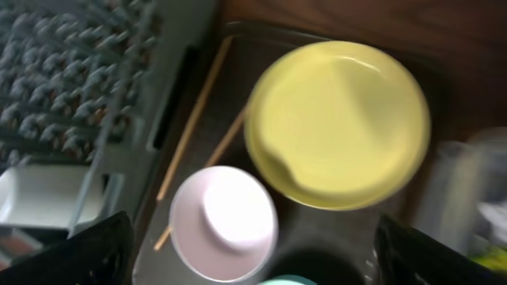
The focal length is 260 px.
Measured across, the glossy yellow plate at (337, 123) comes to 20 centimeters.
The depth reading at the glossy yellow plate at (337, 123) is 30 centimeters.
